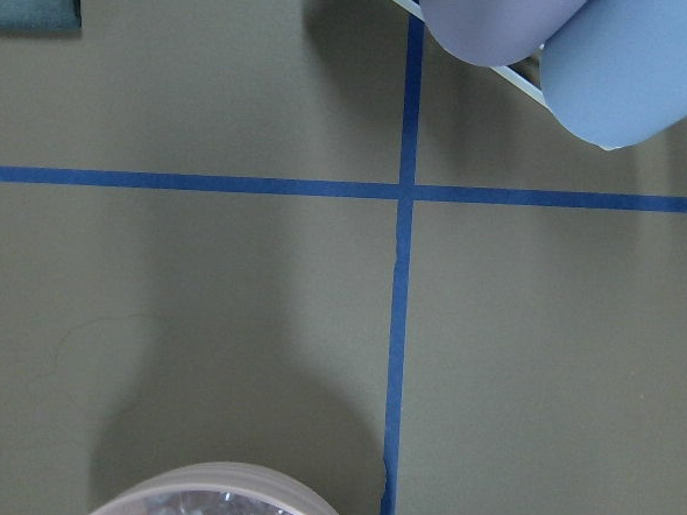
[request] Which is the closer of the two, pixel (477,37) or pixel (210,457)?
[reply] pixel (477,37)
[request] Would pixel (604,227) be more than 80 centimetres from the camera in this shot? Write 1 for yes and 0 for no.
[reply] 0
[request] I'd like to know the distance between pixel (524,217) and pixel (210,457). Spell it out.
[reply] twenty-seven centimetres
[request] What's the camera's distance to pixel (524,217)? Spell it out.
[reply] thirty-five centimetres
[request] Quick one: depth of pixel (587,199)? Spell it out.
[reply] thirty-five centimetres
